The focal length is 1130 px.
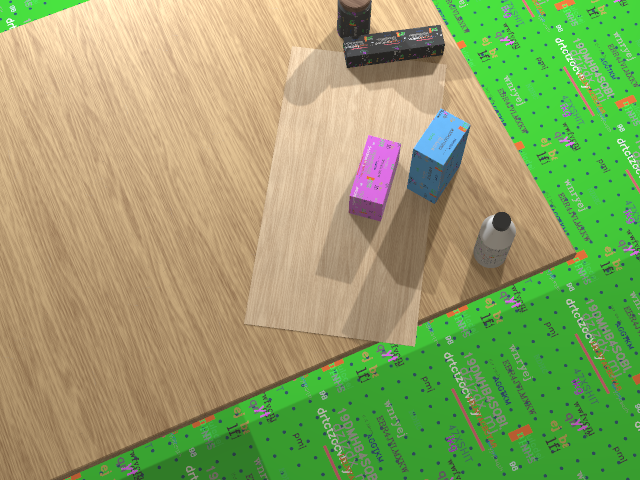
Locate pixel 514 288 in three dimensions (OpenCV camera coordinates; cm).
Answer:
(48.8, 12.2, 283.5)

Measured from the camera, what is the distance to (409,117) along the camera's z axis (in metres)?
2.116

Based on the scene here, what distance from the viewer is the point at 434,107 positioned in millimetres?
2124

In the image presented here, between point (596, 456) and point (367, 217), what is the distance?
1019 millimetres

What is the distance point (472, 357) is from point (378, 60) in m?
0.921

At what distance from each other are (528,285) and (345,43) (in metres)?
0.980

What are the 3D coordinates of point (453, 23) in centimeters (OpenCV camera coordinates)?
(37.0, -60.0, 312.9)

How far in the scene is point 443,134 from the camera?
6.309ft

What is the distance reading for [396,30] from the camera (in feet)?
7.027

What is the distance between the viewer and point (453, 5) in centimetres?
315.2

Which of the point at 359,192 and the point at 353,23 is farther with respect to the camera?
the point at 353,23

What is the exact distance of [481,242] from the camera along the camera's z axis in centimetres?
193.4

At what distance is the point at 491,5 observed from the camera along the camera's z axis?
10.339 ft

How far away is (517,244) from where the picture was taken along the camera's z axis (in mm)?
2019

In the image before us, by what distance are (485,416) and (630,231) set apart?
624 millimetres
